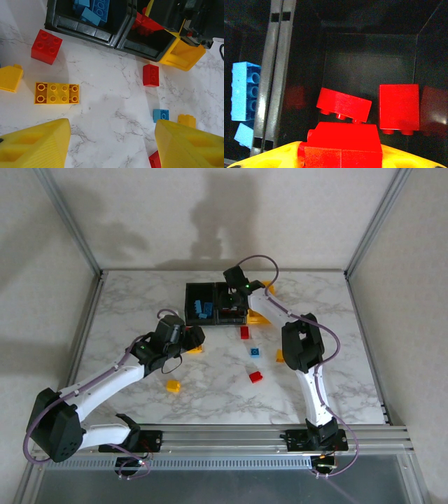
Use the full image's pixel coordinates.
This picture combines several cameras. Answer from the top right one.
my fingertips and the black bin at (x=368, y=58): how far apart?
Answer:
About 110 mm.
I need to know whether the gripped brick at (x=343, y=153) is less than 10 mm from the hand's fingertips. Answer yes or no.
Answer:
No.
